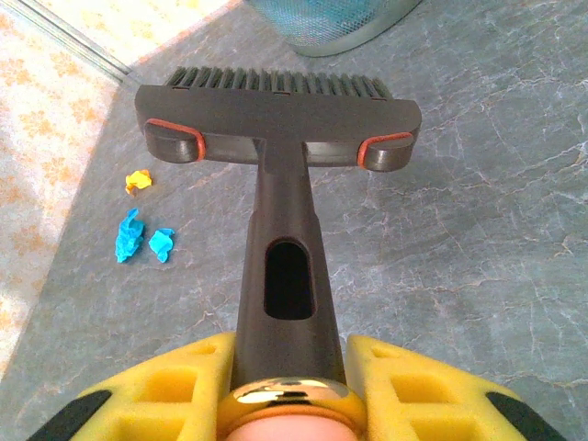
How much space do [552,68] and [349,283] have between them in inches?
7.73

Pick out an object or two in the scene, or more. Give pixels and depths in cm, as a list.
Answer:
- table [479,230]: 22.3 cm
- orange scrap [138,181]: 50.4 cm

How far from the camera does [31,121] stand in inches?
26.36

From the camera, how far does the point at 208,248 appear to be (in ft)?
1.239

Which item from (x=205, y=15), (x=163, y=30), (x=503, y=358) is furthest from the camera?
(x=163, y=30)

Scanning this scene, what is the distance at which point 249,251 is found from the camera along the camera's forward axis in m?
0.100

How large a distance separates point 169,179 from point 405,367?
0.460 m

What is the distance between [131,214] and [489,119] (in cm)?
41.7

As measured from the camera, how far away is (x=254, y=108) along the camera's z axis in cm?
16.8

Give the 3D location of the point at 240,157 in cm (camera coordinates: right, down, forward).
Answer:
(-2.5, -2.6, 15.8)

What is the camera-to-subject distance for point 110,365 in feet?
1.339

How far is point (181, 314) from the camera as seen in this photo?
14.37 inches

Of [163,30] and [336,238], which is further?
[163,30]

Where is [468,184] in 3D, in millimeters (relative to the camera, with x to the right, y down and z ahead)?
(113, -22, 238)

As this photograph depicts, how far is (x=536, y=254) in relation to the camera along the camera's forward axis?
20.0 cm

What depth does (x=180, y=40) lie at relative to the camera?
0.643 meters

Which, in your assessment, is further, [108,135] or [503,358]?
[108,135]

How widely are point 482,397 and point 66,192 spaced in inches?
32.11
